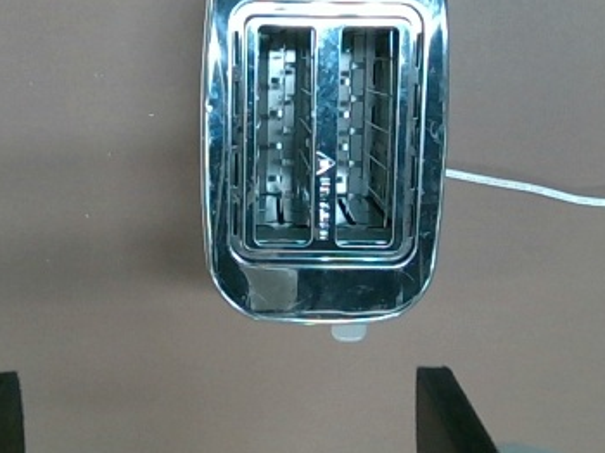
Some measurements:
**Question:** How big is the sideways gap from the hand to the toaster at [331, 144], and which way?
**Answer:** 2.2 inches to the right.

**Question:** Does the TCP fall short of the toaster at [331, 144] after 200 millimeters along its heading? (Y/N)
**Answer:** Y.

